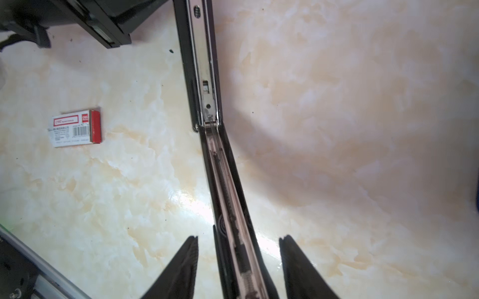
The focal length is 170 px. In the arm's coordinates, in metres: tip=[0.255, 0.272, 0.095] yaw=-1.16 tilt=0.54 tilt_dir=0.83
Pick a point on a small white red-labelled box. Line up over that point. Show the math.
Small white red-labelled box: at (73, 129)
Where the gripper would land: (255, 203)
Error right in the picture ≈ -0.230 m
Error up in the picture ≈ 0.078 m
Picture right, in the arm's axes = (cos(yaw), sin(yaw)) = (cos(-1.16), sin(-1.16)) = (0.399, -0.917)
Picture up, in the arm's axes = (-sin(yaw), cos(yaw)) = (0.917, 0.399)
Move = error right × picture right + error up × picture up = -0.230 × (0.399, -0.917) + 0.078 × (0.917, 0.399) = (-0.020, 0.242) m
Target = tip + move = (0.255, 0.272) + (-0.020, 0.242) = (0.235, 0.514) m
Distance to move = √((-0.020)² + 0.242²) = 0.243 m
Lined up before the move (within 0.02 m)? 0.243 ≥ 0.02, so no
